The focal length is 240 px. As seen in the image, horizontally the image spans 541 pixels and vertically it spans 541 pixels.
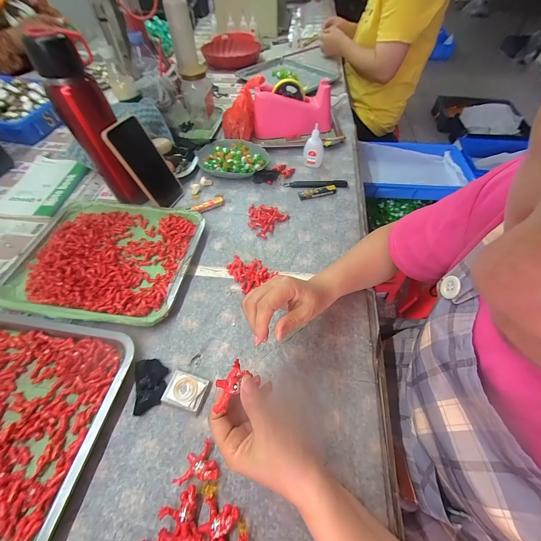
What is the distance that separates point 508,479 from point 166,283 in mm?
435

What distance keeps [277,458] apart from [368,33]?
121.5cm

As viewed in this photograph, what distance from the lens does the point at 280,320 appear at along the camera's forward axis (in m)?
0.250

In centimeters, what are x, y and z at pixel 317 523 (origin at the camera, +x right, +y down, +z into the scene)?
(3.8, 20.8, 20.1)

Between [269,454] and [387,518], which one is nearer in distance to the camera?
[269,454]

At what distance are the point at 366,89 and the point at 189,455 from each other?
119.2 cm

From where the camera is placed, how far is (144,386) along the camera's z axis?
32.0 centimetres

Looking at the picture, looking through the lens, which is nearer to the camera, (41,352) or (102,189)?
(41,352)

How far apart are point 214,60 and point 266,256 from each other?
34.87 inches

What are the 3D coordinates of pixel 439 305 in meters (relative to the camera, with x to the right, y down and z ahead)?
(0.181, 0.038, 0.261)

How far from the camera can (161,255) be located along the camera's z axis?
443 mm

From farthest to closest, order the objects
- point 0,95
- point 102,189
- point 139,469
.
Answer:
point 0,95
point 102,189
point 139,469

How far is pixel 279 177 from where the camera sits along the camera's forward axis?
1.827 ft

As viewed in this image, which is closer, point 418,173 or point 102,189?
point 102,189

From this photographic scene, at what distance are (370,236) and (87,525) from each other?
1.651 ft

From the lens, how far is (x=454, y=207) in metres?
0.256

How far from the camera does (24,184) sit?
550mm

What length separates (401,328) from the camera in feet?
1.479

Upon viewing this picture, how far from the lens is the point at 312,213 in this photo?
498 mm

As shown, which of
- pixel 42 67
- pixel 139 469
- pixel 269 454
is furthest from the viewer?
pixel 42 67

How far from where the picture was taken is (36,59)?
1.076ft

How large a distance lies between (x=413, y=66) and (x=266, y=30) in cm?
93.2

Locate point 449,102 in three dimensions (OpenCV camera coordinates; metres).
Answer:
(1.470, -1.378, 2.006)
